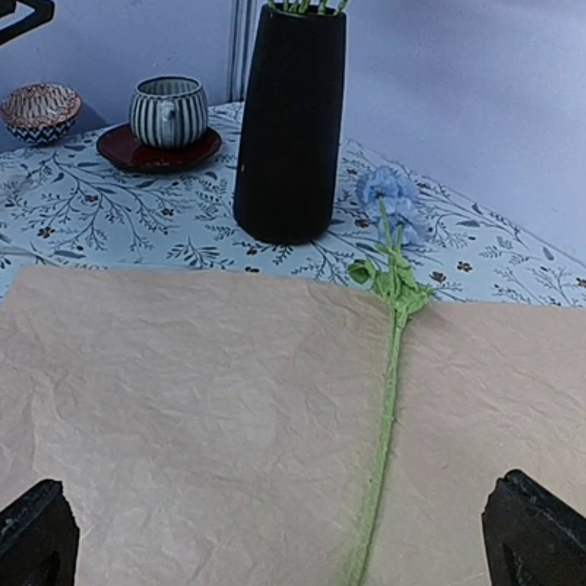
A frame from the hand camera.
### What distance separates the striped cup @ (170,104) from the red saucer @ (117,145)? In centimeters, please.
9.6

### How wide is the black vase, so I know how far to open the claw? In centimeters, please.
8.6

### 5 centimetres wide hole, the striped cup pass or not
Answer yes or no.
No

### Is the black vase nearer the camera than the small patterned bowl, or is it the reverse?
black vase

